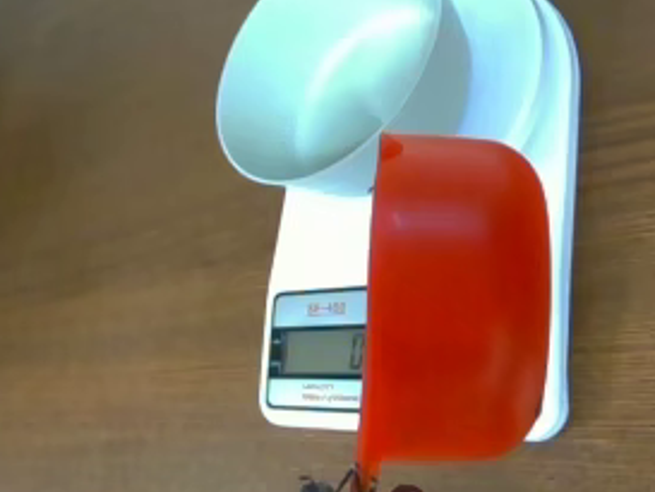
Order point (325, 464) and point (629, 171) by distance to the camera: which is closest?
point (629, 171)
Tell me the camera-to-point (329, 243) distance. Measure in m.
0.371 m
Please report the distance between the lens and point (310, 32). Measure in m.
0.376 m
